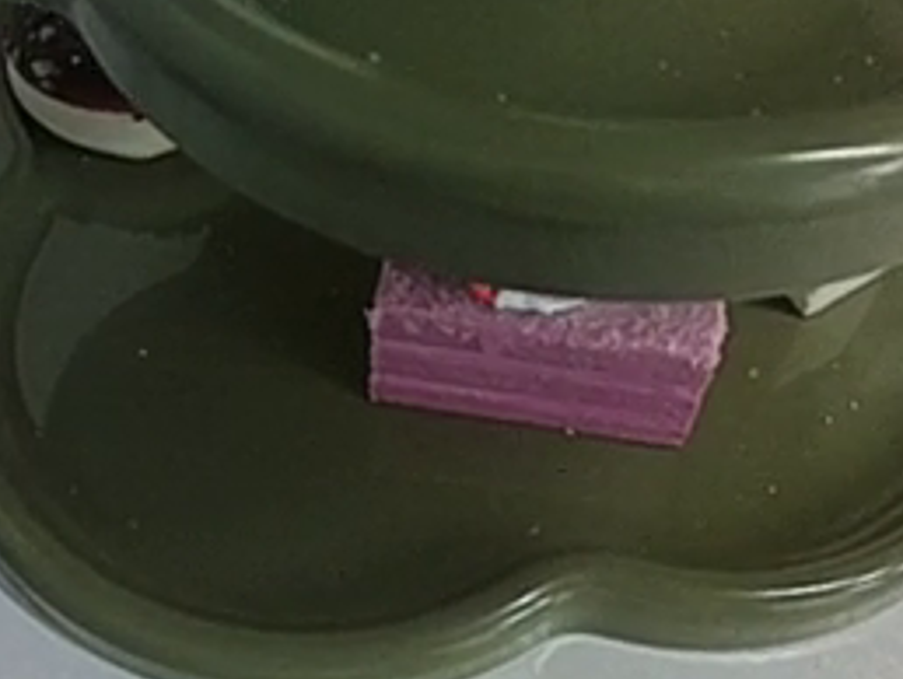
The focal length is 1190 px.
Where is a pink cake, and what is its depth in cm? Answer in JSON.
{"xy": [600, 365], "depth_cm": 21.5}
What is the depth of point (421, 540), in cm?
22.0
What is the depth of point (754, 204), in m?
0.105
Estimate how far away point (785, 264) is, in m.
0.111
